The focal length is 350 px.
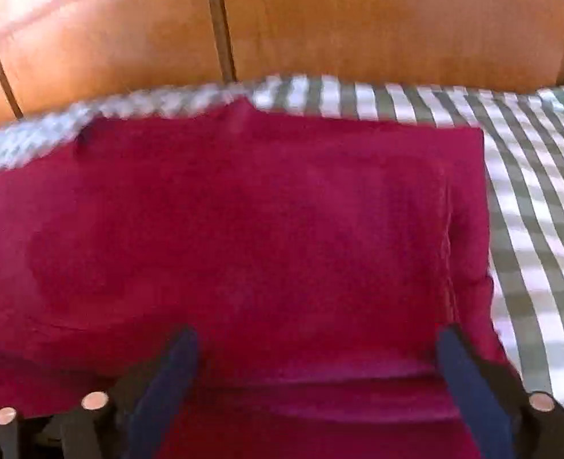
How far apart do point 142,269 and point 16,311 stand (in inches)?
2.94

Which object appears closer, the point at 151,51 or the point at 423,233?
the point at 423,233

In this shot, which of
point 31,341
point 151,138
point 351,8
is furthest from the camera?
point 351,8

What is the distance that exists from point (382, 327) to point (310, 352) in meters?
0.027

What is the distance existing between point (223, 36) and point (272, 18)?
2.21 inches

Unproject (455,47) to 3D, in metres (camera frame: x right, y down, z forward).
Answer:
(0.165, -0.180, 0.282)

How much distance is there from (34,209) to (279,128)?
0.163 m

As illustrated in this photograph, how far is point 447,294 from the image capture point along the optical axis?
0.395 ft

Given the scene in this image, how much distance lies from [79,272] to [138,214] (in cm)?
4.0

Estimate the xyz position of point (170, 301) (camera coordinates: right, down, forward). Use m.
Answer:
(-0.043, 0.027, 0.130)

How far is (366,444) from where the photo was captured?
0.099 meters

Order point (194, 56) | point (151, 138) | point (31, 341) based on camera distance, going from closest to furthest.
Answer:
point (31, 341)
point (151, 138)
point (194, 56)

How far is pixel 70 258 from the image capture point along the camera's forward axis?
0.149m

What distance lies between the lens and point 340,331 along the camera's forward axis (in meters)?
0.117

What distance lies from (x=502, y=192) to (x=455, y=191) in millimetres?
56

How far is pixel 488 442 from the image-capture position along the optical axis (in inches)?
2.39

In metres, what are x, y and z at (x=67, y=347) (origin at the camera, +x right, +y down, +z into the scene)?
(-0.090, 0.047, 0.121)

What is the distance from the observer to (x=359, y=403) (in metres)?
0.106

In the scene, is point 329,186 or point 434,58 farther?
point 434,58

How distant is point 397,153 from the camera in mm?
169

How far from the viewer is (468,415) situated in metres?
0.074

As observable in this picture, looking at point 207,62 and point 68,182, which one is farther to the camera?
point 207,62

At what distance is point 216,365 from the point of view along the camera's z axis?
114 millimetres
